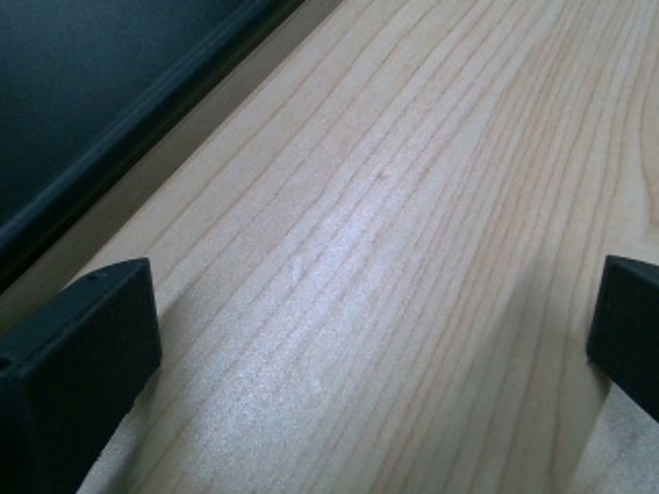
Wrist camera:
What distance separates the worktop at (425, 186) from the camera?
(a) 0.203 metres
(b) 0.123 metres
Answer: b
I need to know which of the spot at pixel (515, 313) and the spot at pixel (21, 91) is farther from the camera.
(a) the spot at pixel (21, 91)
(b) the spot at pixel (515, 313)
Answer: a
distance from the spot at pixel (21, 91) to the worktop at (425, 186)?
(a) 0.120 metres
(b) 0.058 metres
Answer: a
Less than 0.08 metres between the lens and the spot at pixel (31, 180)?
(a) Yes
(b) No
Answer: b
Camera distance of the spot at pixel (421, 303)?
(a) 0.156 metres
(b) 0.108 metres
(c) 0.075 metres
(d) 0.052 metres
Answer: b
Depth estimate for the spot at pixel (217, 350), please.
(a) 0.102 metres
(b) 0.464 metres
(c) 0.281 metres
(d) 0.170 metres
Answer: a
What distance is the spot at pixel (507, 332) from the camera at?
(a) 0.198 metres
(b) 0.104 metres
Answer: b
